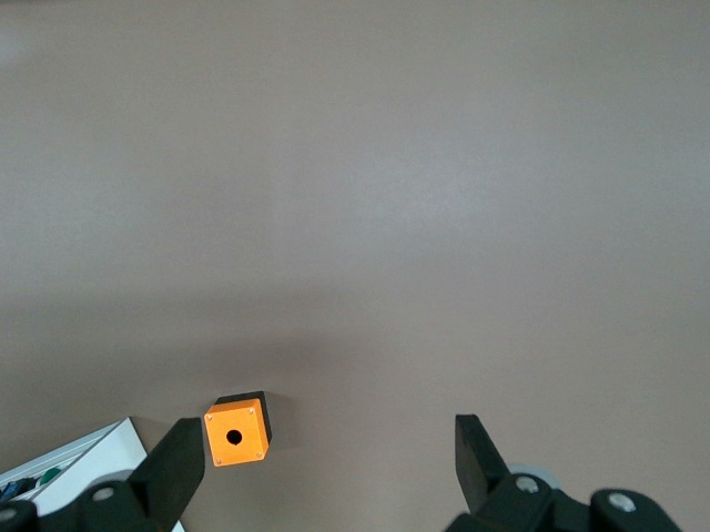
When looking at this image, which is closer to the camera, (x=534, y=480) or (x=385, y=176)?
(x=534, y=480)

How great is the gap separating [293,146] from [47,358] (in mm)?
493

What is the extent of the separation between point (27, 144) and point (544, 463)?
912 millimetres

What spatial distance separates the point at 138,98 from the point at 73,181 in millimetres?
154

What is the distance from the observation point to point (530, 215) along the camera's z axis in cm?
62.8

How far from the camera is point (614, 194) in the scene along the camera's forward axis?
625mm

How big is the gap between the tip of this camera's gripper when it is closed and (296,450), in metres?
0.55

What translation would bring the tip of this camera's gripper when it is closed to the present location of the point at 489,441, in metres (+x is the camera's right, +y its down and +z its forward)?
(0.050, -0.008, -0.036)

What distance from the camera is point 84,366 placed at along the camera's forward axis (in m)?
0.65

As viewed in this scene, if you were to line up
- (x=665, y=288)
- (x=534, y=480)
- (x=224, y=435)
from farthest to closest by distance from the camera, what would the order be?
(x=665, y=288) → (x=224, y=435) → (x=534, y=480)

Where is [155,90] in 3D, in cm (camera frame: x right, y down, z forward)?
(-28.9, -25.4, 60.9)

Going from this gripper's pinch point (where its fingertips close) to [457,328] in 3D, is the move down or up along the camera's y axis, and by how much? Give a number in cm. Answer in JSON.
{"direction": "down", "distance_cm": 3.2}

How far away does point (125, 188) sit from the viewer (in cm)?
62.3

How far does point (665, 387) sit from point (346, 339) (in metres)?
0.49

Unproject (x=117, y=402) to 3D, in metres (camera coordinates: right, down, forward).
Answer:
(-0.370, 0.208, 0.654)

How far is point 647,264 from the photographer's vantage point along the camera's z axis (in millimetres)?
634

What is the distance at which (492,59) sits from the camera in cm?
60.6

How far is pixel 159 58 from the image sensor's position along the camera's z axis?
604 millimetres

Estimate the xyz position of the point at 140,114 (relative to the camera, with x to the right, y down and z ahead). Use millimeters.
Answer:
(-313, -220, 612)

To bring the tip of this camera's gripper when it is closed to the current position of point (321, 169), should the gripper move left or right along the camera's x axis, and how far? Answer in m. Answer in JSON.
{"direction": "left", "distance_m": 0.042}

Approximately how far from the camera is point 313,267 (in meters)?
0.64

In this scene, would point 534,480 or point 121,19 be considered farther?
point 121,19

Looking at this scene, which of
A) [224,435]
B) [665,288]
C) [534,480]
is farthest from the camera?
[665,288]

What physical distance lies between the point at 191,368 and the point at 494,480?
617mm

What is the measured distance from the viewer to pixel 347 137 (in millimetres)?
617

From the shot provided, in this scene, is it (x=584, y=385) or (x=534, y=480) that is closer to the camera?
(x=534, y=480)

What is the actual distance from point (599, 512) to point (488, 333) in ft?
1.87
